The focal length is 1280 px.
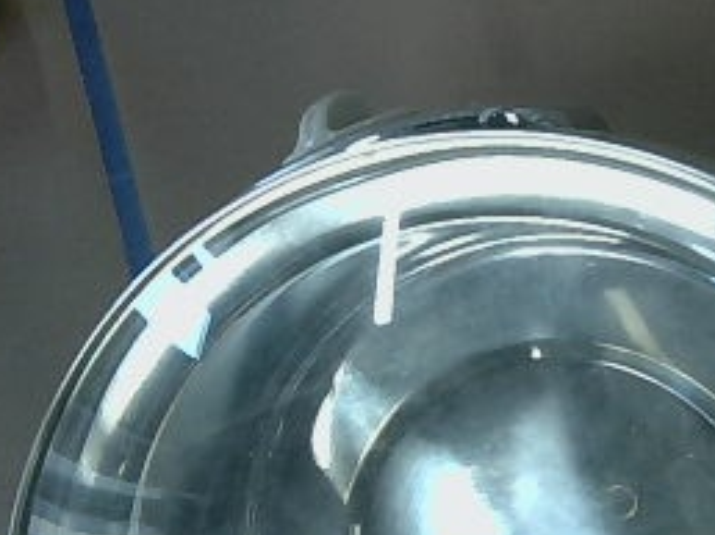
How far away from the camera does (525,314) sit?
353mm

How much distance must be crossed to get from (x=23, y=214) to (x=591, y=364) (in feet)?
0.731

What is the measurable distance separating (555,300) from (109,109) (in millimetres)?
192

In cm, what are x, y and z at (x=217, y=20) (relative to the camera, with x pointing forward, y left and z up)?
(44.7, 4.6, 8.3)

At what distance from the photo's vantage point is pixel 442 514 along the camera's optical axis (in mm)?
378

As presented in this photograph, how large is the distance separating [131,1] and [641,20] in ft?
0.579

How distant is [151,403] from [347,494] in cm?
8.5

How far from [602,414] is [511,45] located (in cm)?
12.5

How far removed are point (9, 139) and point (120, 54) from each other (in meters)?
0.053

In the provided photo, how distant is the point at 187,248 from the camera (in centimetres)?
30.7

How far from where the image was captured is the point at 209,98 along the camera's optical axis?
44.9cm

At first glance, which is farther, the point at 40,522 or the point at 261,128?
the point at 261,128

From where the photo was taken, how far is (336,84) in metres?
0.433

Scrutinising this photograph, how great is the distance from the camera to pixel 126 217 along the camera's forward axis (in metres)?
0.461

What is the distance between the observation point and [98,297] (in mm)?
466

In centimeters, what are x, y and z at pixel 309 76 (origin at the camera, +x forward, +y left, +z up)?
(43.6, 1.6, 6.3)

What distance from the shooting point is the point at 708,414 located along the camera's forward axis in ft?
1.133

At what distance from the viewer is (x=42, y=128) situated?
0.472 m

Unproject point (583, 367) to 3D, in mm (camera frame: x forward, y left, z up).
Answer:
(360, -64, -28)
